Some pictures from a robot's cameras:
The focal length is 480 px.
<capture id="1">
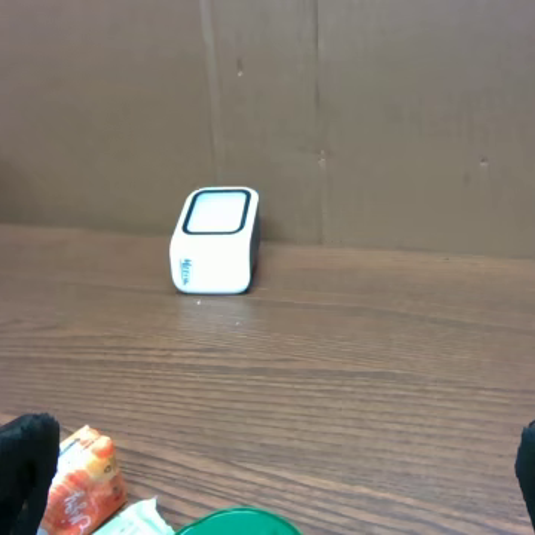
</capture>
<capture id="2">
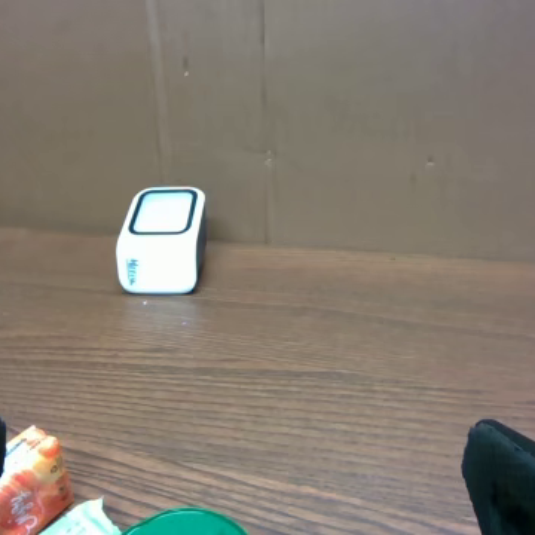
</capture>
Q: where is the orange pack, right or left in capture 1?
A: Left.
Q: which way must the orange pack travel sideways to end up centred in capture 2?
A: Right.
